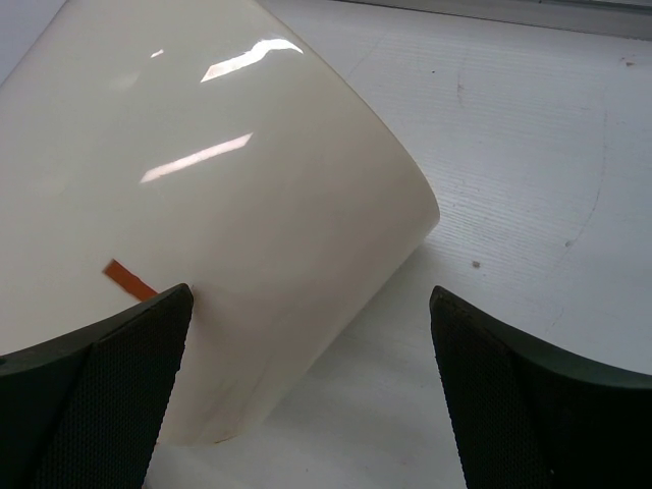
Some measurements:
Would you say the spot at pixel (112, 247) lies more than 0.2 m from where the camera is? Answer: No
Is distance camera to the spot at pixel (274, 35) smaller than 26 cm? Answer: Yes
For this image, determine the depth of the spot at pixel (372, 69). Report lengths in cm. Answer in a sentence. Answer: The distance between the lens and the spot at pixel (372, 69) is 38.7 cm.
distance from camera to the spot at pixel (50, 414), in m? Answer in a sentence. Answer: In camera coordinates, the spot at pixel (50, 414) has a depth of 0.073 m.
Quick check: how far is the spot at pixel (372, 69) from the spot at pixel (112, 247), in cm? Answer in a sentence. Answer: The spot at pixel (372, 69) and the spot at pixel (112, 247) sit about 32.4 cm from each other.
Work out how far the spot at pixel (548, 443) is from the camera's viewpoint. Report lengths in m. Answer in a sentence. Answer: In this image, the depth of the spot at pixel (548, 443) is roughly 0.070 m.
